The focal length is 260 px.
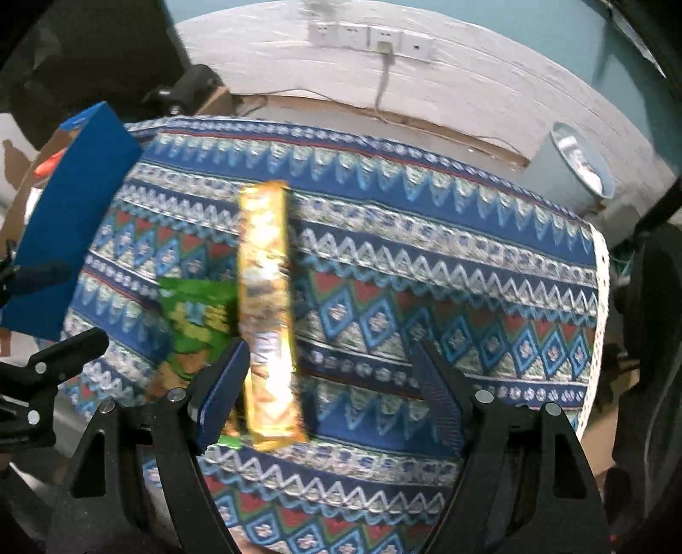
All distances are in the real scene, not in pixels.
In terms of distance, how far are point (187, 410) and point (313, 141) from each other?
0.252 meters

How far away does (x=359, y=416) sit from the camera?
0.618ft

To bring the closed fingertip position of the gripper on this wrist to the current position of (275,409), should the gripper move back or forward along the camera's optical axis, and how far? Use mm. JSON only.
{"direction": "forward", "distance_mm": 38}

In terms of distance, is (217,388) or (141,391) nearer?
(217,388)

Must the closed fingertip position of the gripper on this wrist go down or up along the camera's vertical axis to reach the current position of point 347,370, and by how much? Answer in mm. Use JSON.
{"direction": "down", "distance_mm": 39}

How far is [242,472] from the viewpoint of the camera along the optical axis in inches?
6.44

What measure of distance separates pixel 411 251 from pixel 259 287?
5.18 inches

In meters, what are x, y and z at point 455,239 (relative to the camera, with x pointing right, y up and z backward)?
(0.114, 0.034, -0.220)

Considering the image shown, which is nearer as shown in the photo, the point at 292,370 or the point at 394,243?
the point at 292,370

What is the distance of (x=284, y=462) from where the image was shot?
0.171m

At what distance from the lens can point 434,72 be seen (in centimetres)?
51.5

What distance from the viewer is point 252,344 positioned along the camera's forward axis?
18.1 cm

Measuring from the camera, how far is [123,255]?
0.226 metres

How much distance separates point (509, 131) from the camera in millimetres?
575

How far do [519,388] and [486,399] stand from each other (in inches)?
6.89

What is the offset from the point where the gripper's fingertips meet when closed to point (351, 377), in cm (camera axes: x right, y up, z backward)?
(1.6, -4.5, -7.1)

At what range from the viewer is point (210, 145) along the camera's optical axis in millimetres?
258

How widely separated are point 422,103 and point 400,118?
0.324 feet

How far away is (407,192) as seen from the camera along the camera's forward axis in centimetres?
22.9

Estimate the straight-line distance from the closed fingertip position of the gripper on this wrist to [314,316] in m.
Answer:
0.089

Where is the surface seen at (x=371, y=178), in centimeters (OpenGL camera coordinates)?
(3.9, 9.1, -23.4)

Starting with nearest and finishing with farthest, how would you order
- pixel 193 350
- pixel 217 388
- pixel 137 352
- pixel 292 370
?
1. pixel 217 388
2. pixel 193 350
3. pixel 292 370
4. pixel 137 352

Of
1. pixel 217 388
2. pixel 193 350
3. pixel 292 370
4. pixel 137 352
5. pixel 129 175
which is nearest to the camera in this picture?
pixel 217 388

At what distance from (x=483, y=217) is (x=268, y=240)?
0.644ft

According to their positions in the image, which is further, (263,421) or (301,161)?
(301,161)

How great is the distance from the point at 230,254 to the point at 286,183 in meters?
0.084

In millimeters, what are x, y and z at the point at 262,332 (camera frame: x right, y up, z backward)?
(-49, -41, -183)
